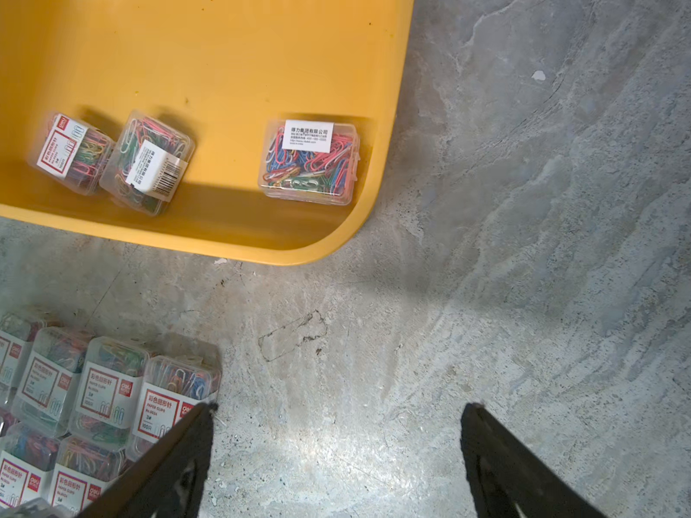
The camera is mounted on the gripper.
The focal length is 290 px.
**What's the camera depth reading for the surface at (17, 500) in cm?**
Its depth is about 20.9 centimeters.

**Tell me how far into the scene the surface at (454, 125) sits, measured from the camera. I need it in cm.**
It's roughly 22.2 centimeters from the lens.

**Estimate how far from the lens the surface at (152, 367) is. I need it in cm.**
The depth is 20.9 centimeters.

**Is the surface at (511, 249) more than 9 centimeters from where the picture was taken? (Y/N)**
Y.

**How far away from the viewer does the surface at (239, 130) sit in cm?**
Roughly 24.3 centimeters from the viewpoint.

